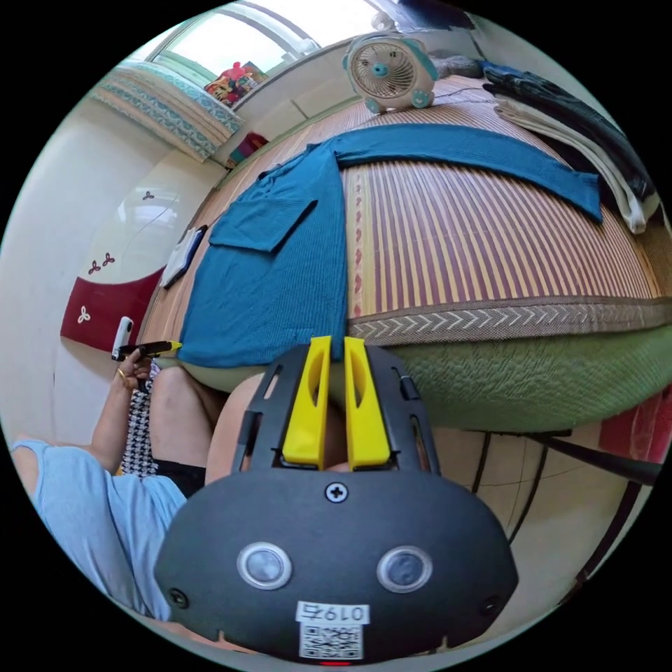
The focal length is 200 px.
1. Is the spot at 426,201 less than 9cm away from where the picture was taken? Format: JSON
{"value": false}
2. Depth to the spot at 205,217, please. Answer in centimetres. Format: JSON
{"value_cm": 109.8}
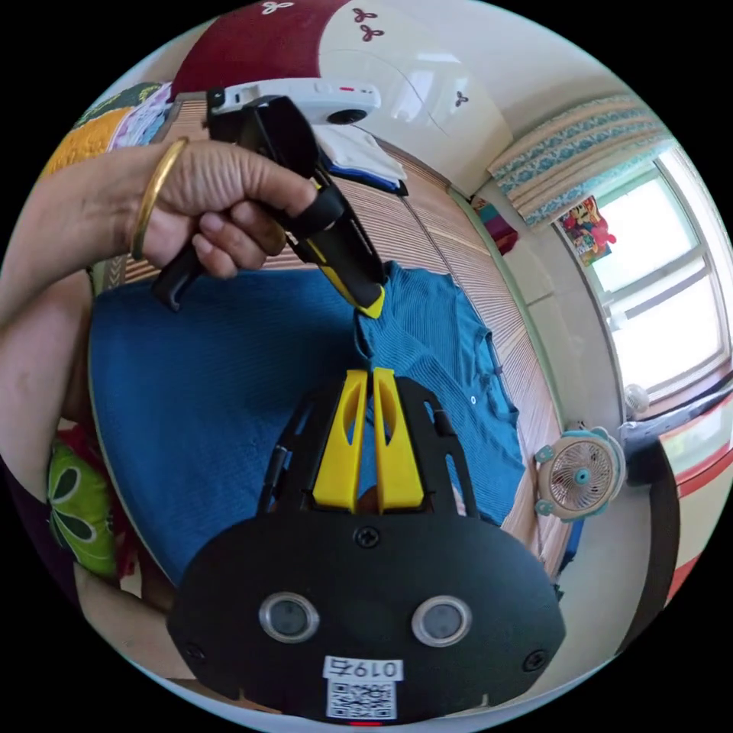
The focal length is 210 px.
3. Is the spot at 479,405 less than 30cm away from where the picture was taken? Format: JSON
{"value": false}
4. Depth to the spot at 259,475, please. Answer in centimetres. Format: JSON
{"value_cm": 19.8}
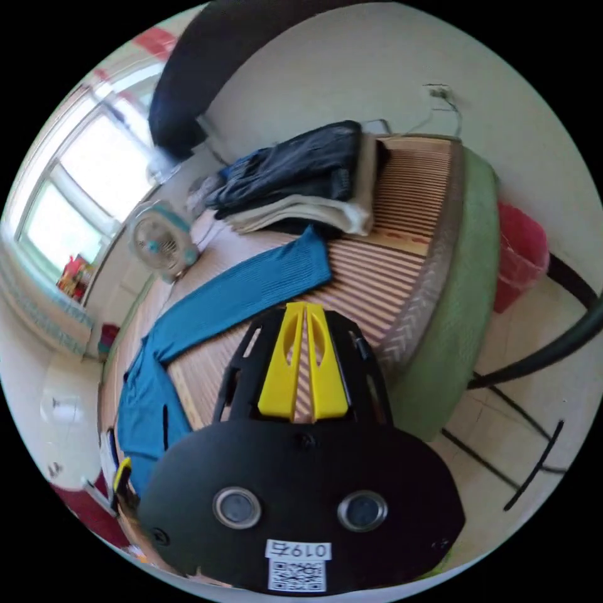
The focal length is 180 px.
5. Is the spot at 367,269 less than 10cm away from where the picture was taken? Format: JSON
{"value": false}
6. Depth to the spot at 341,289, please. Answer in centimetres. Format: JSON
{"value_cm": 25.0}
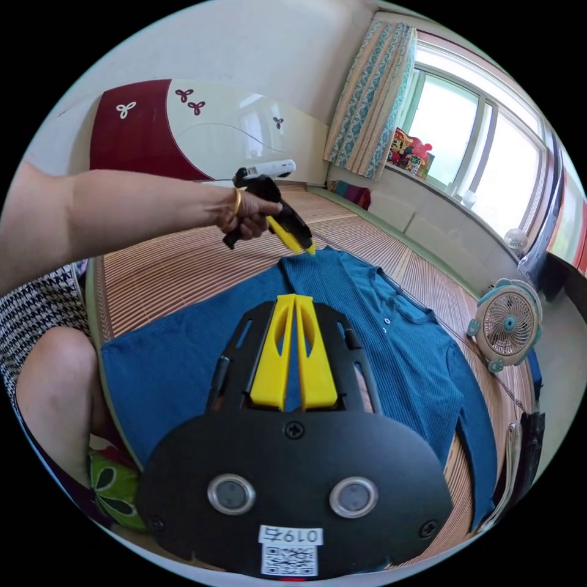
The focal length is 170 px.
7. Is the spot at 390,206 less than 200cm away from where the picture was taken? Format: JSON
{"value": true}
8. Depth to the spot at 350,169, please. Answer in centimetres. Format: JSON
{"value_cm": 133.3}
